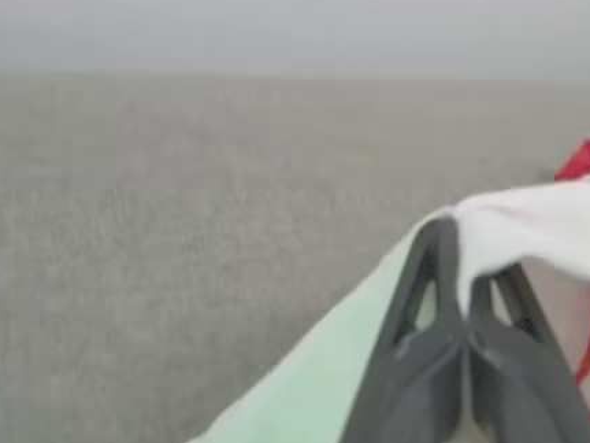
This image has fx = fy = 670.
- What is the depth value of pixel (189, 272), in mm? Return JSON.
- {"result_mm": 268}
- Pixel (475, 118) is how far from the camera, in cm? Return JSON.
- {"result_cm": 35.1}
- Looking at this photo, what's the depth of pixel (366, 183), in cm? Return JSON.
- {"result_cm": 30.9}
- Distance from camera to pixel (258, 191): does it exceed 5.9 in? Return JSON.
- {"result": true}
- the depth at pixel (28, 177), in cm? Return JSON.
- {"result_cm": 29.7}
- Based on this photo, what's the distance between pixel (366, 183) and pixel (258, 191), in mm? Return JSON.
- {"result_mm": 47}
